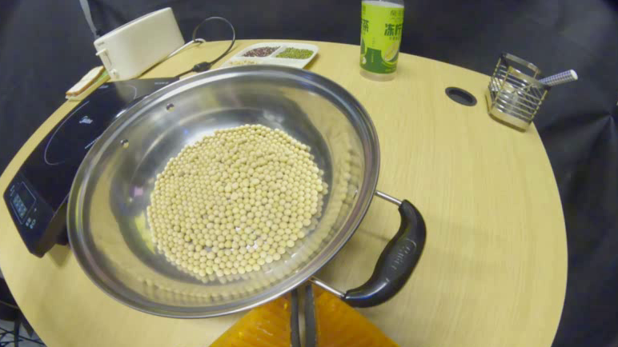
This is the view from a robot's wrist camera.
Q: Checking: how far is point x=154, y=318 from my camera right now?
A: Around 0.162 metres.
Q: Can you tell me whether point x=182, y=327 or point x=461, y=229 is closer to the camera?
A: Pretty sure it's point x=182, y=327.
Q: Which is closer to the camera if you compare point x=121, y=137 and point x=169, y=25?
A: The closer one is point x=121, y=137.
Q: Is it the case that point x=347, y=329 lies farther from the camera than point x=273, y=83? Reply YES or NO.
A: NO.
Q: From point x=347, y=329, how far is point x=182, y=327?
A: Roughly 0.156 metres.
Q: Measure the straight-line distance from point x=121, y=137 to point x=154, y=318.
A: ~0.201 metres
